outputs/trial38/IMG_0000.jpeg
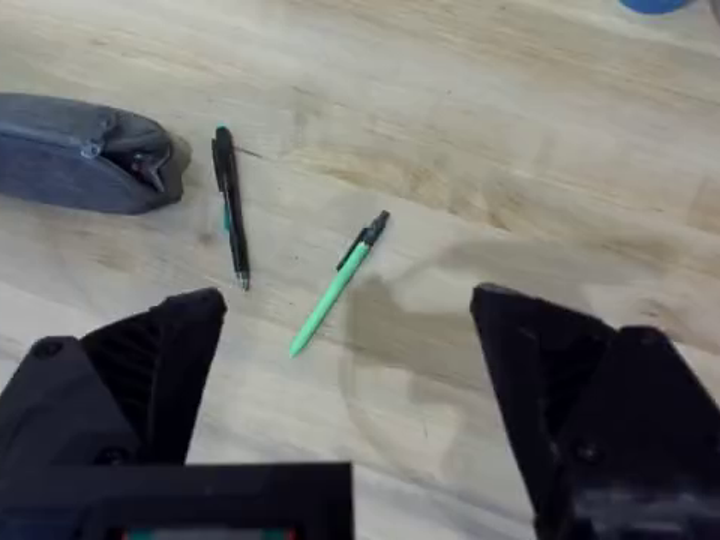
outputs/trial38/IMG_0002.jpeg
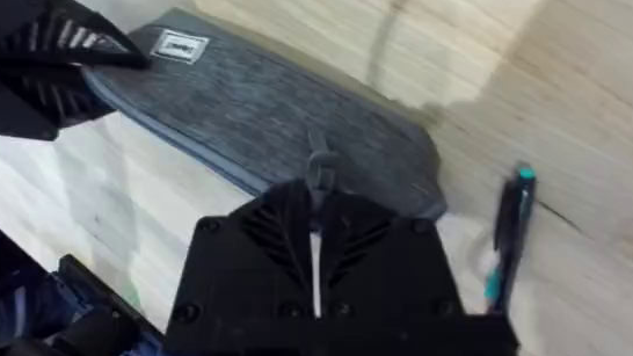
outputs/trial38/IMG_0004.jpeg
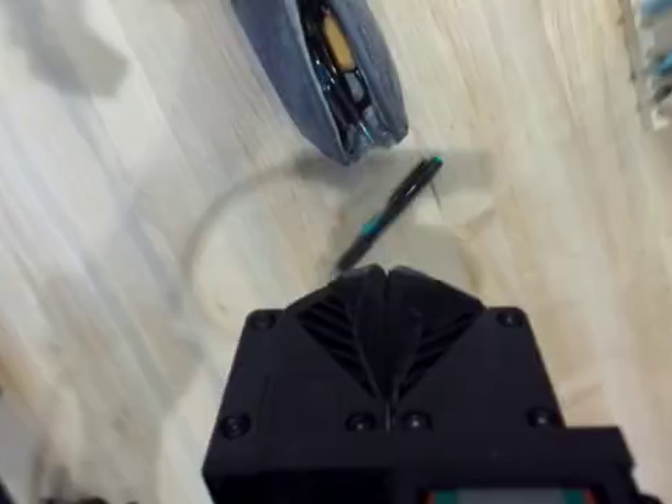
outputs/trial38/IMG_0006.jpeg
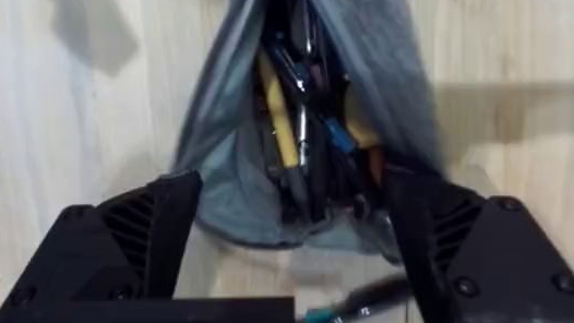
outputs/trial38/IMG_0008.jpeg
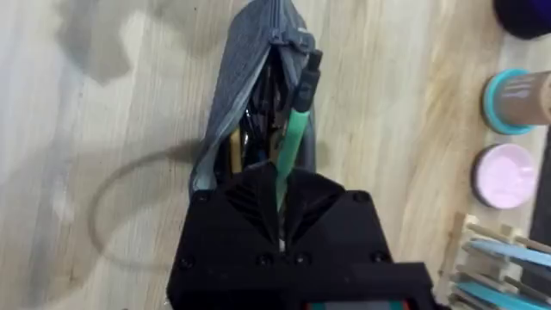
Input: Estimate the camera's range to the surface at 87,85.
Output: Around 310mm.
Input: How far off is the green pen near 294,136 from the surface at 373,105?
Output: Around 203mm.
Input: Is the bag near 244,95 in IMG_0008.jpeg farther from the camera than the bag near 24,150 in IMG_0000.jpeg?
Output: No.
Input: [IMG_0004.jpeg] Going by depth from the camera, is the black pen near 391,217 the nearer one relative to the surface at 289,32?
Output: No.
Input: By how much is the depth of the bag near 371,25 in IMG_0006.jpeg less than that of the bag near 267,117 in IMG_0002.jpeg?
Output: 41mm.
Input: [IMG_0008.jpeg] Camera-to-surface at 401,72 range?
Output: Around 367mm.
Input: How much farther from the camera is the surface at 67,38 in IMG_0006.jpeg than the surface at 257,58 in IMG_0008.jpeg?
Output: 46mm.
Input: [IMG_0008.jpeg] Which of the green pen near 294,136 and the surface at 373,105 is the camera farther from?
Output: The surface at 373,105.
